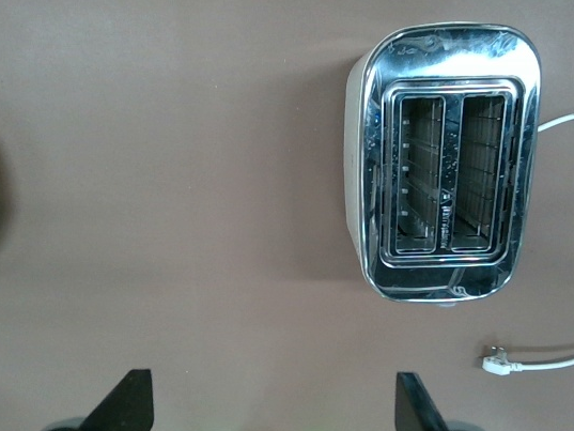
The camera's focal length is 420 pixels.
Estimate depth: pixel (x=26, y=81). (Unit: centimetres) 52.9 centimetres.
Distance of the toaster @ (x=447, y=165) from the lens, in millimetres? The toaster @ (x=447, y=165) sits about 355 millimetres away.
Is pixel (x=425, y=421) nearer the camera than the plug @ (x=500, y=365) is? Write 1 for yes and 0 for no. 1
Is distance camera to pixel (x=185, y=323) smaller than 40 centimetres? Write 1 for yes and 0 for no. 0
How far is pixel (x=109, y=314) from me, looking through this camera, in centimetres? Looks like 61.2 centimetres.
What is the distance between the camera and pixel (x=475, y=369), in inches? The camera is 24.2 inches from pixel (x=475, y=369).
